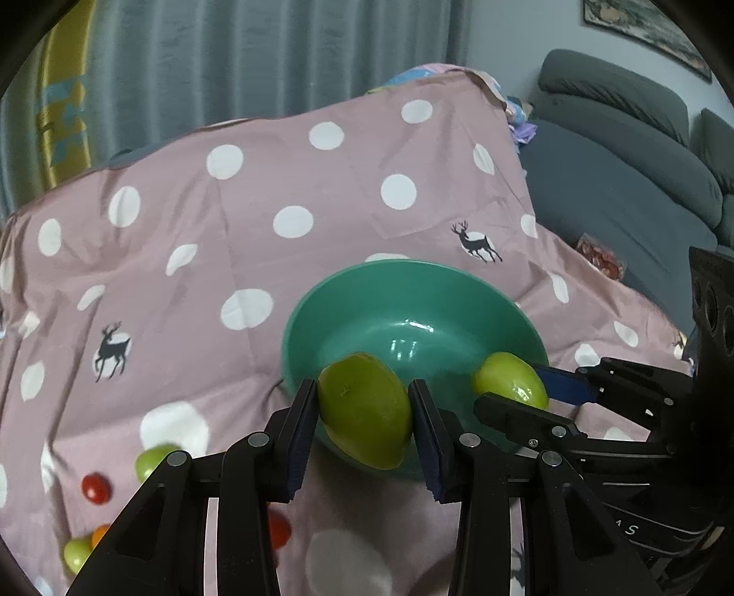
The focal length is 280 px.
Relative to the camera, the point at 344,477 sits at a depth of 0.177 m.
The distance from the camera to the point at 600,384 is 0.116 m.
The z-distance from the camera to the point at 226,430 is 0.201 m.
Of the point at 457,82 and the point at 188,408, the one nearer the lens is the point at 188,408.
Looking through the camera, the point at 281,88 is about 0.662 m away.
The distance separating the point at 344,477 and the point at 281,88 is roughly 0.994 m.
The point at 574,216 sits 0.474 m from the camera.
